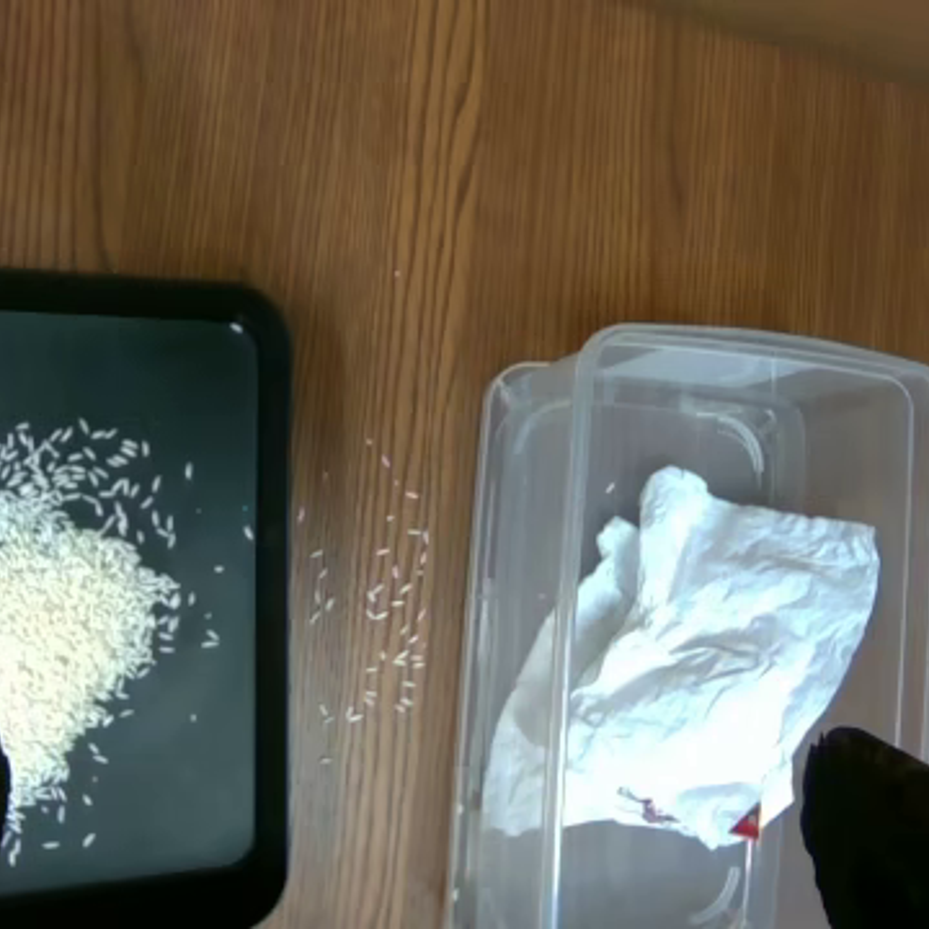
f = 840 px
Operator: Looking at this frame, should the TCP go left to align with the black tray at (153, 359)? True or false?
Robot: true
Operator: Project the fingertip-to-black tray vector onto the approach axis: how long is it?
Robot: 28.7 centimeters
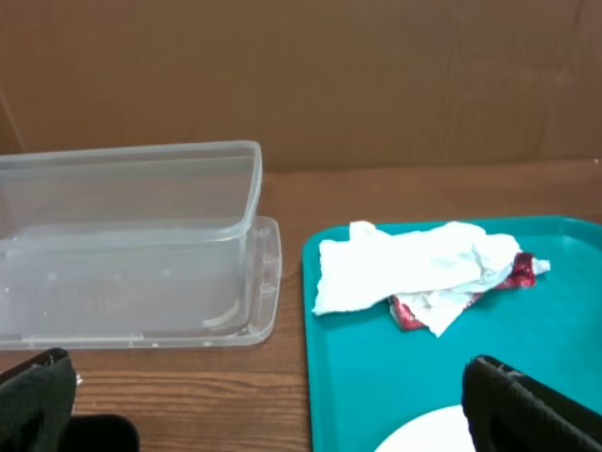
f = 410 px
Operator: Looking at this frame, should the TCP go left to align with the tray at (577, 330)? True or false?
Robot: false
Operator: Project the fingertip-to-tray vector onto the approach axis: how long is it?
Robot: 16.8 centimeters
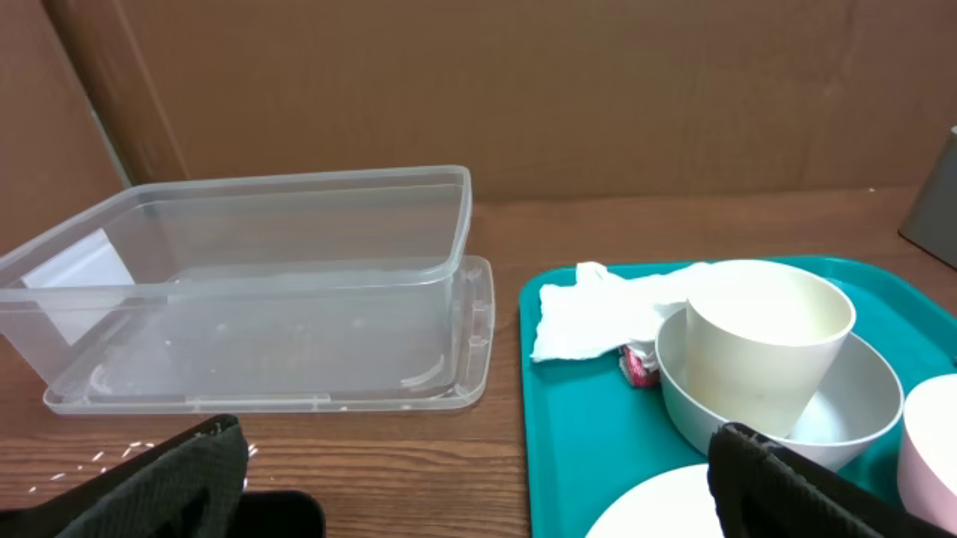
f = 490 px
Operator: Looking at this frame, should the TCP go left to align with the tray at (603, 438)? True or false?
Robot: false
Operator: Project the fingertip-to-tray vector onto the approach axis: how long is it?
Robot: 14.5 centimeters
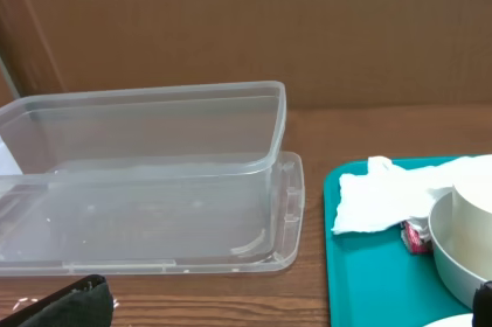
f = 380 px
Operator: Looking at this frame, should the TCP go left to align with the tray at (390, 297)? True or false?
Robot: false
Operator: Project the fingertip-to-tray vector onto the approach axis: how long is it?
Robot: 14.3 centimeters
